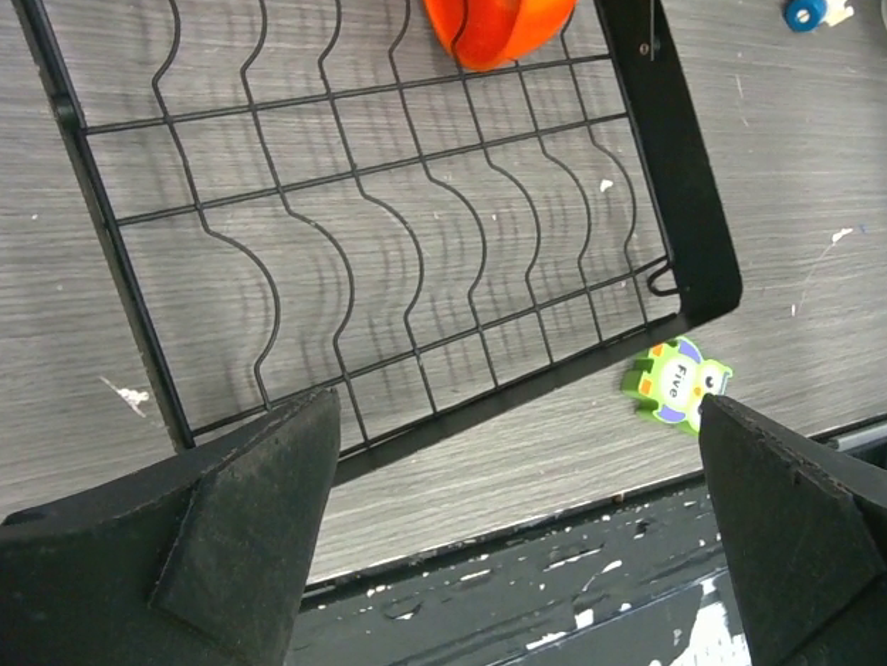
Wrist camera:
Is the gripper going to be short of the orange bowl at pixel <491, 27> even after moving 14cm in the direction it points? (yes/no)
yes
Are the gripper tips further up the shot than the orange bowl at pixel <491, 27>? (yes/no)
no
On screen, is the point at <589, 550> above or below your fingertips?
below
